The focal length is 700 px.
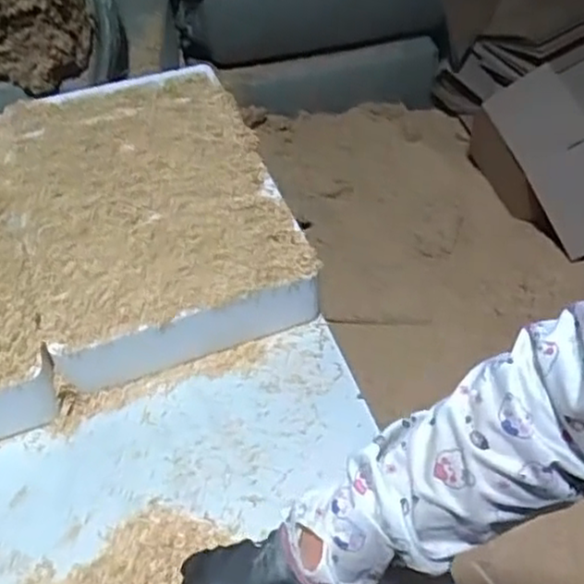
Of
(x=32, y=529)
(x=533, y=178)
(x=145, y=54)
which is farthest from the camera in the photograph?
(x=533, y=178)

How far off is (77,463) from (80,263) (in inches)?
6.88

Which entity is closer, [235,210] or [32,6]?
[235,210]

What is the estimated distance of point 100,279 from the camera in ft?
2.073

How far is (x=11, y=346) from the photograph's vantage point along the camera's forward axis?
587 mm

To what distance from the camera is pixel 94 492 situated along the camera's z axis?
1.905 ft

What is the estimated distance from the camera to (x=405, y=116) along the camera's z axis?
2.023m

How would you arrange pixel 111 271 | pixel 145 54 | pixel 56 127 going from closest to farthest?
1. pixel 111 271
2. pixel 56 127
3. pixel 145 54

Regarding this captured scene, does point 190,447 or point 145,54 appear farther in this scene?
point 145,54

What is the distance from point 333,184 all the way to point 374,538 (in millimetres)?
1534

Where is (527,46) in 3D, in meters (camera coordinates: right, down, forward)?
(0.629, -0.656, 1.833)

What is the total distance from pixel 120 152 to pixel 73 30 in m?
0.790

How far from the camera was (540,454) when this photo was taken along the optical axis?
1.159 feet

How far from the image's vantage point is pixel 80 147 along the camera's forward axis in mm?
759

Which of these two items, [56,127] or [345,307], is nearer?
[56,127]

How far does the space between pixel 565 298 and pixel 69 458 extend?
141.1 centimetres

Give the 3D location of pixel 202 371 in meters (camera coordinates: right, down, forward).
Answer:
(-0.081, 0.073, 0.647)

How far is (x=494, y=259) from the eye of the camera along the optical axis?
1697 mm

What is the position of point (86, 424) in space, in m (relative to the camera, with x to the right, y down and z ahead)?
(-0.178, 0.115, 0.620)

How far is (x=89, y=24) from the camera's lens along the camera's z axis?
1.393m

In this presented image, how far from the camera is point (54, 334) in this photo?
0.596 metres

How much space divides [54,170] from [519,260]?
4.124 ft

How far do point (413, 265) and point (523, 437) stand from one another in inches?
53.71
